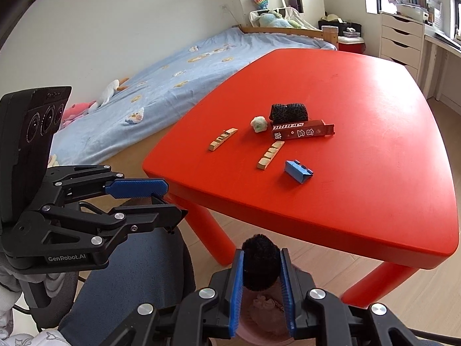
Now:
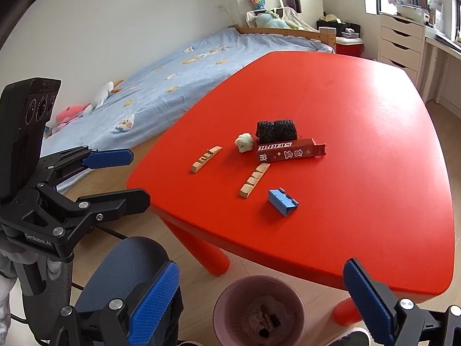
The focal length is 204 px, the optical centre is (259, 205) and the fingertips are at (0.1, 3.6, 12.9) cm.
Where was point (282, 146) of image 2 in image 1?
[295, 126]
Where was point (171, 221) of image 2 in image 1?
[189, 197]
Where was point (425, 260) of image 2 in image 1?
[432, 224]
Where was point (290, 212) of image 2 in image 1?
[306, 180]
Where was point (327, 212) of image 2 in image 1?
[339, 181]
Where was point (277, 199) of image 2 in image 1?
[294, 168]
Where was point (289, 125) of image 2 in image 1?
[301, 108]
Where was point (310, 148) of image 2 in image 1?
[320, 127]
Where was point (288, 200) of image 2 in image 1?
[304, 169]
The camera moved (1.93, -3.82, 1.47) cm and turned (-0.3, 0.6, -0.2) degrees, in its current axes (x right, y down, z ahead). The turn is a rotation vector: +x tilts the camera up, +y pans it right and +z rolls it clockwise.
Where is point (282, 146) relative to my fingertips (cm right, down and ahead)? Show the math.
Match in image 1: (295, 126)
Lens distortion: too large to triangulate
Depth by eye ~ 26.5 cm
Right of the camera ~ 3.1 cm
Down from the camera ~ -8.0 cm
From the fingertips = (right, down, depth) - fingertips = (3.1, -8.0, 26.5) - (0.1, 3.6, 12.9) = (3.0, -11.6, 13.6) cm
Would the fingertips close on that exact spot? no
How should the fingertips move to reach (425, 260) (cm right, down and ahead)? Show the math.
Match in image 1: (432, 224)
Lens distortion: too large to triangulate
Depth by eye ~ 16.0 cm
Right of the camera ~ 18.0 cm
Down from the camera ~ 6.0 cm
From the fingertips = (right, down, depth) - fingertips = (18.0, 6.0, 16.0) - (0.1, 3.6, 12.9) = (17.9, 2.4, 3.1) cm
Would the fingertips close on that exact spot? no
